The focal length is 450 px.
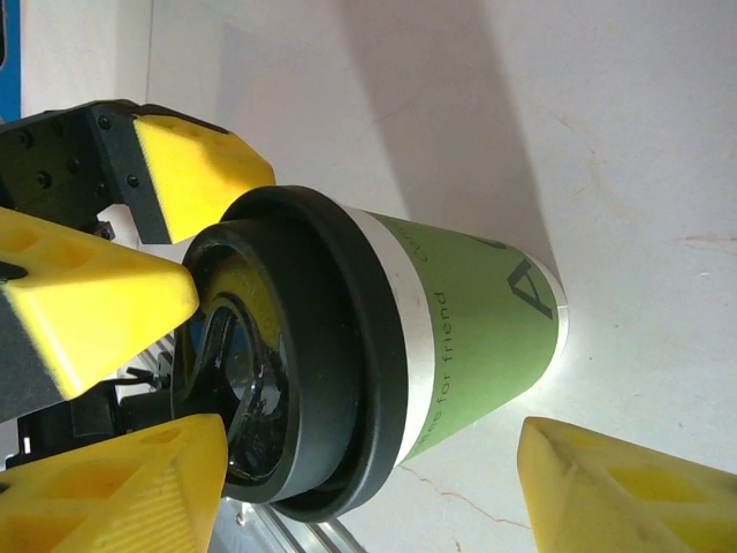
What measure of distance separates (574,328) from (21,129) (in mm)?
215

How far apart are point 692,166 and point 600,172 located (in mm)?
29

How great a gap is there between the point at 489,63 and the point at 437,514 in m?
0.219

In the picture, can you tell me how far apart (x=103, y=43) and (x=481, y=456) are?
0.691m

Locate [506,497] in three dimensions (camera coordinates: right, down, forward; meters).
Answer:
(0.062, 0.098, 0.200)

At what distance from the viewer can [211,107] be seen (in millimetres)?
432

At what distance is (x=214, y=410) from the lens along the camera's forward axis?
12.1 centimetres

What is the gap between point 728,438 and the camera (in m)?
0.140

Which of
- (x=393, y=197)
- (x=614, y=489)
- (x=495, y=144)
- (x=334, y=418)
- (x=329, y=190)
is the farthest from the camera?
(x=329, y=190)

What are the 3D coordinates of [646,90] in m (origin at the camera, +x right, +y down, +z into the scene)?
(0.097, -0.064, 0.155)

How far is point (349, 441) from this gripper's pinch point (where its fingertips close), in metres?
0.007

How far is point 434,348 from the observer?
108 mm

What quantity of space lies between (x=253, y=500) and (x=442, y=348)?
0.185 ft

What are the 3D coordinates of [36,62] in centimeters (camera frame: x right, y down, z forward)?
(-41.3, -26.8, 56.1)

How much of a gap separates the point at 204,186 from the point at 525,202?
0.450ft

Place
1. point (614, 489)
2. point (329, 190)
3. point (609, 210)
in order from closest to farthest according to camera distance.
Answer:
1. point (614, 489)
2. point (609, 210)
3. point (329, 190)

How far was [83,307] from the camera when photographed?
0.104 metres

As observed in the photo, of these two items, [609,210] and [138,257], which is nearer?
[138,257]

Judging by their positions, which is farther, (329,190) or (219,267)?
(329,190)

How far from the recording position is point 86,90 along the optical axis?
603 millimetres

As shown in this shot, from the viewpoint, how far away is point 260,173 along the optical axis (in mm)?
190

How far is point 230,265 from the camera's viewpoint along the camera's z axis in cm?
11.2

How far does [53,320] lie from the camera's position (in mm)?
100

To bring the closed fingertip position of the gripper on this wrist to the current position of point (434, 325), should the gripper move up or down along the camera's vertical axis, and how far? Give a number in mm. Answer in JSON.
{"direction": "up", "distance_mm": 22}

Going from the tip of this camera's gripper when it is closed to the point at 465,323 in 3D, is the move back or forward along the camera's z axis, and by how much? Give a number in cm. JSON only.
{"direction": "forward", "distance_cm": 2.5}

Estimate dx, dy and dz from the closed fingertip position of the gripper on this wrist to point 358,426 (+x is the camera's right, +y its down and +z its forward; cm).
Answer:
(-0.3, -0.1, 0.4)
